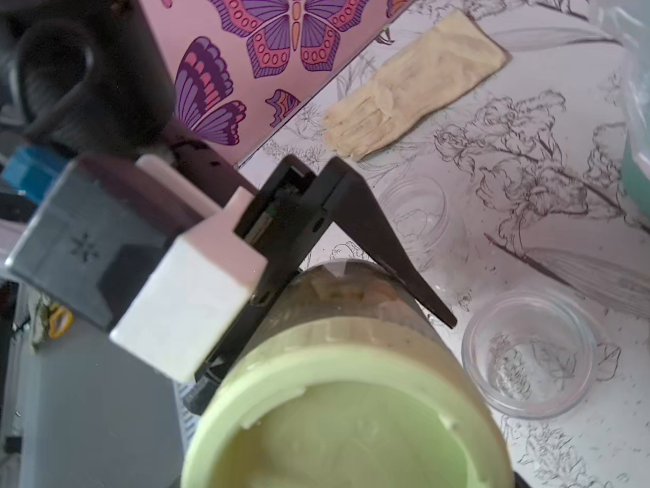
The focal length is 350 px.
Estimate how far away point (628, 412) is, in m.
0.280
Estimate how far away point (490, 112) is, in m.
0.430
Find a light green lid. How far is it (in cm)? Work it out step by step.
Location: (324, 422)
Edge pixels: (185, 465), (510, 465)
Apparent size = 510 - 185 = 325 px
True size ≈ 6.5 cm
Distance = focal length * true size / apparent size = 350 * 6.5 / 325 = 7.0 cm
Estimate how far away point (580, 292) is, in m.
0.322
